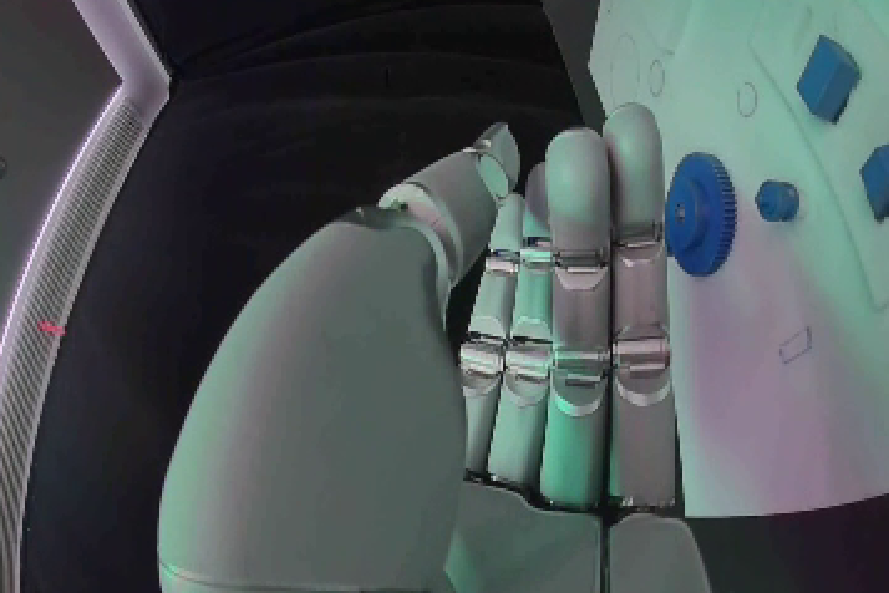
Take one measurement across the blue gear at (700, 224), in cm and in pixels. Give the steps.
True size ≈ 5.8 cm
Edge pixels: (700, 155), (700, 275)
Size in the image = 275 - 155 = 120 px
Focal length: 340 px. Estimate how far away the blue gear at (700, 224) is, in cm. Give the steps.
Distance = focal length · true size / size in the image = 340 · 5.8 / 120 = 16.4 cm
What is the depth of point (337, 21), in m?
0.97
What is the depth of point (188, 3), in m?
1.01
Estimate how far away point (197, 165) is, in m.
0.95
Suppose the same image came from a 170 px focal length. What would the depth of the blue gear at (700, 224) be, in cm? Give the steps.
Distance = focal length · true size / size in the image = 170 · 5.8 / 120 = 8.2 cm
